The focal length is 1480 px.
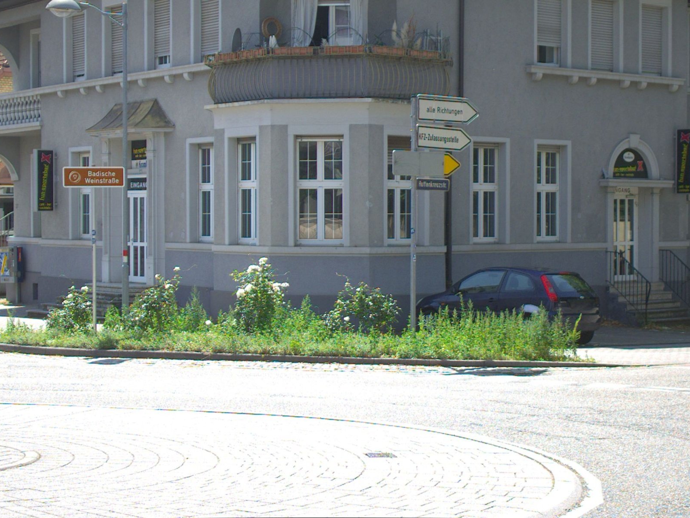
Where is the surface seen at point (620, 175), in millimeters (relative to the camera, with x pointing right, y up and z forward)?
(6470, 1955, 34786)

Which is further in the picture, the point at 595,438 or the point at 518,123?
the point at 518,123

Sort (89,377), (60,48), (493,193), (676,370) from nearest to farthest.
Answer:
1. (89,377)
2. (676,370)
3. (493,193)
4. (60,48)

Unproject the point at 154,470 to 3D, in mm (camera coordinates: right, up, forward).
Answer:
(-1312, -1445, 10156)

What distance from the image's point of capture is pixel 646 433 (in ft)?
43.4

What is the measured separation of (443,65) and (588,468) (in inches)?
798

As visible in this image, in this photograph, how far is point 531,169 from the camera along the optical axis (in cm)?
3300

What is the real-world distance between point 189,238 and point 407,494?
24996 mm

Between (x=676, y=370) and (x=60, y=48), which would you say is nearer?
(x=676, y=370)

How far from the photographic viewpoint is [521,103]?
32717 mm

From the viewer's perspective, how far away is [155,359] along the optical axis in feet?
71.1

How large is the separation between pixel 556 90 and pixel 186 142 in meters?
8.52

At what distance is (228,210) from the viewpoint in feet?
108

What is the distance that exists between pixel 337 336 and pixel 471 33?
39.0 ft

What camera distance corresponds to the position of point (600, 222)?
113 feet

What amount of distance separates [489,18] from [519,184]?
12.1ft

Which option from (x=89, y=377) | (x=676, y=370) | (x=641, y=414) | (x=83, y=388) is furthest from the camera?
(x=676, y=370)

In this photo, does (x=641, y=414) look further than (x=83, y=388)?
No

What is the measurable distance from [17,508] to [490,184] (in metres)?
25.1

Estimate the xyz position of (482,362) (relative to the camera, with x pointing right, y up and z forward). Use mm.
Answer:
(1953, -1460, 21058)

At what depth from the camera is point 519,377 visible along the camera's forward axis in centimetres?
1987

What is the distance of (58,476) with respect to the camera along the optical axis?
9.73 meters

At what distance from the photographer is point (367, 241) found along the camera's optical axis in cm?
2947
